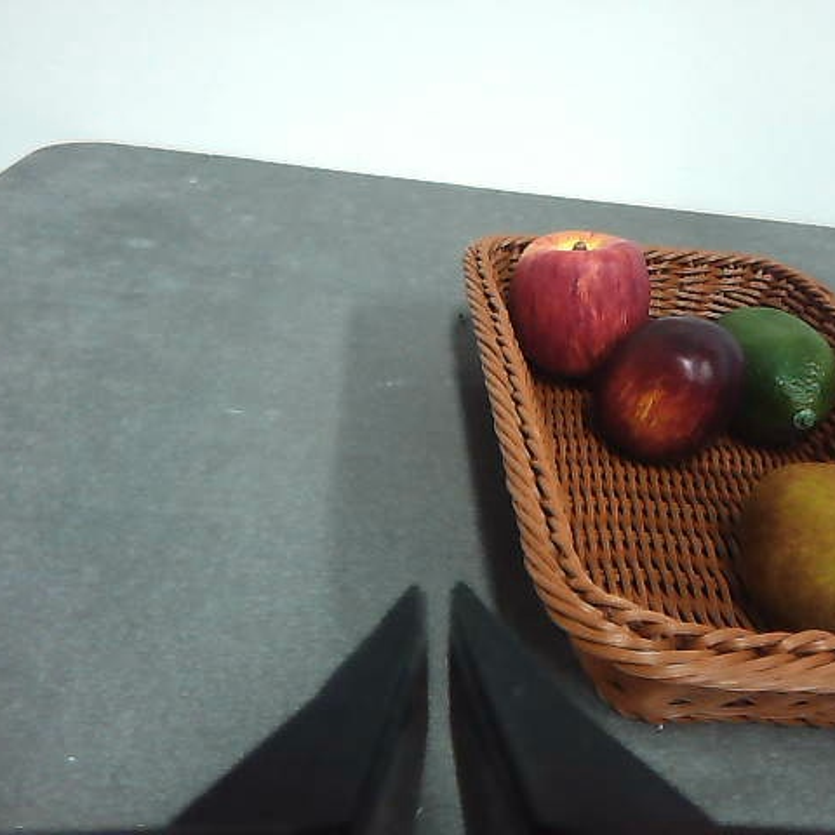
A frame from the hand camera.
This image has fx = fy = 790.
- Which way is the green fruit at (792, 369) from the gripper, left or right? Tell me briefly.
- Pretty sure it's right.
- Determine the axial distance between the fingertips and the green fruit at (792, 369). I need it in cm. Roughly is fine. Tell me briefly.
- 23 centimetres along the approach axis.
